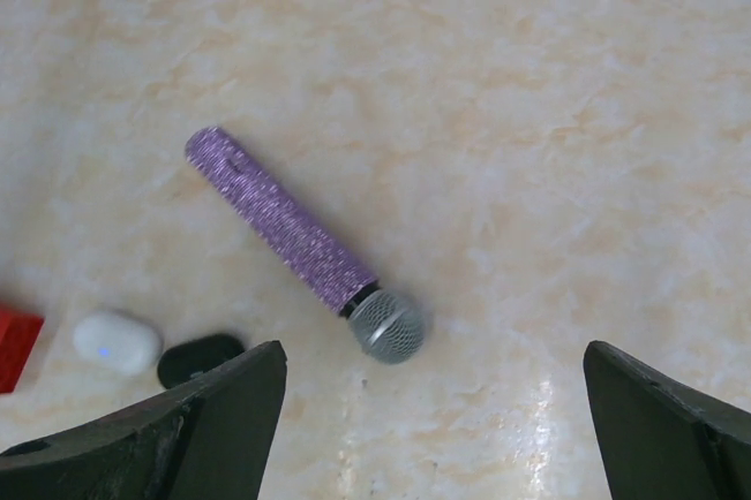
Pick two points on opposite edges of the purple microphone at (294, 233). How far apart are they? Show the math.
Physical span ≈ 23.9 cm
Endpoints: (195, 134), (413, 351)
Span in the image = √((413 − 195)² + (351 − 134)²) = 308 px
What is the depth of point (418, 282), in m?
0.404
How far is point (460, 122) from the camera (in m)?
0.422
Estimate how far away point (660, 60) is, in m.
0.430
